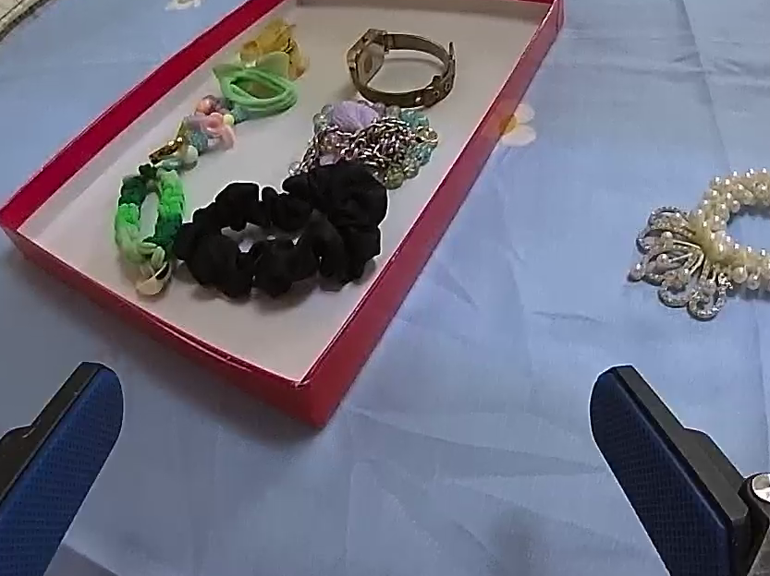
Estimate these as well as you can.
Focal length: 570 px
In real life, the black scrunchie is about nine centimetres long.
